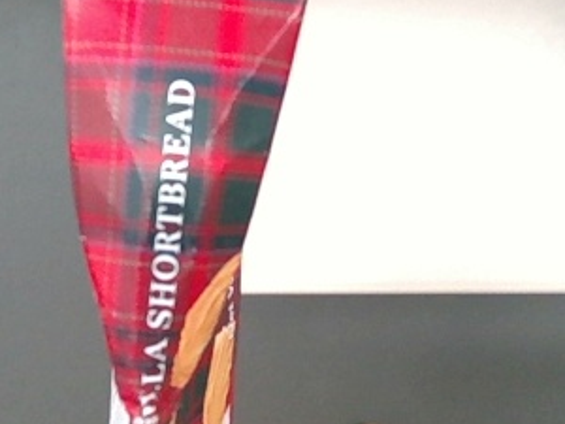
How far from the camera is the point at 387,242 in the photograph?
0.559 metres

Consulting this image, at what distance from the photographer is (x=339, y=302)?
56.1cm

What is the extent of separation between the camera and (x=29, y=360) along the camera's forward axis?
52.9 centimetres

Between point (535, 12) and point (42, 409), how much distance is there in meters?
0.469

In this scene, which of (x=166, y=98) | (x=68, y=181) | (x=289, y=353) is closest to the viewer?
(x=166, y=98)

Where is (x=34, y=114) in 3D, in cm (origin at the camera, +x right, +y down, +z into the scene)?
(-17.7, -7.0, 50.6)

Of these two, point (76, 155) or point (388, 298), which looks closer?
point (76, 155)

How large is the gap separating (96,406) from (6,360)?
0.250 feet

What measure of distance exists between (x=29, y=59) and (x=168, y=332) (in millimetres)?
433

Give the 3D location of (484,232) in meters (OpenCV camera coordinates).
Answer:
(0.151, 0.016, 0.570)

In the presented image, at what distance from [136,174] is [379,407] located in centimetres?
49.8

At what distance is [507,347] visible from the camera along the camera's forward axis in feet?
1.926

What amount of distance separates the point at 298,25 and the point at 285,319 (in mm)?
452

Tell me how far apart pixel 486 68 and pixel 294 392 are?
0.281m

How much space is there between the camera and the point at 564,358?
59.6 centimetres

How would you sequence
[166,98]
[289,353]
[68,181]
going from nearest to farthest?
[166,98] → [68,181] → [289,353]

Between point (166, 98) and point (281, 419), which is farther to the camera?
point (281, 419)

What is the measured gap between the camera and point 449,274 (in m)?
0.570

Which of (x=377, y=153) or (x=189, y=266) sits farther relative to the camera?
(x=377, y=153)

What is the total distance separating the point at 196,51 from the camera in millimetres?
114

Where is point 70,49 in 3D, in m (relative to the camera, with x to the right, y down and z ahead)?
(-0.034, -0.026, 0.115)

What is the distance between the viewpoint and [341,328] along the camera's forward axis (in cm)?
56.4

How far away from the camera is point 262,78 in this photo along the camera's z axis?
0.117 metres
